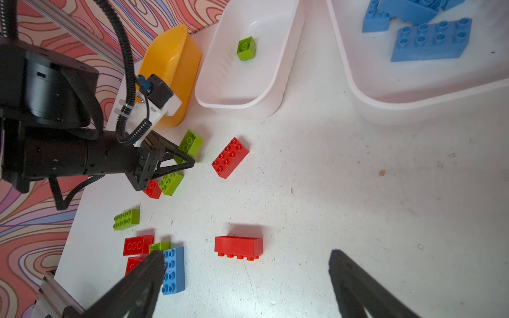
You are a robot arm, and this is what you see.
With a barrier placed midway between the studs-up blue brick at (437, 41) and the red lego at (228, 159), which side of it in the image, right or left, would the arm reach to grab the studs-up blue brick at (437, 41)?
right
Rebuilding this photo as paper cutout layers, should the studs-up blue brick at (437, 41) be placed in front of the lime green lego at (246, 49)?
yes
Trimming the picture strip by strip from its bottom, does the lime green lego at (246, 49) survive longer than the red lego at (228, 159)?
yes
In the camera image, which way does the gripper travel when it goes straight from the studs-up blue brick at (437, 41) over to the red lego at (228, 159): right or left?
left
